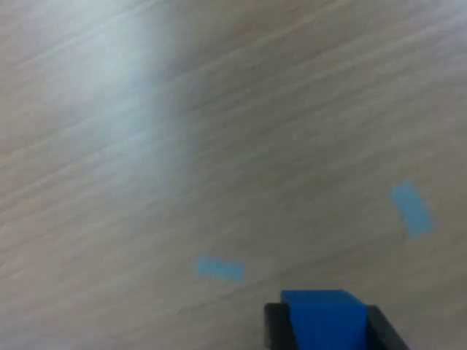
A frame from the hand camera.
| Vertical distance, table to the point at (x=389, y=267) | 0 mm. |
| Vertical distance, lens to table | 209 mm. |
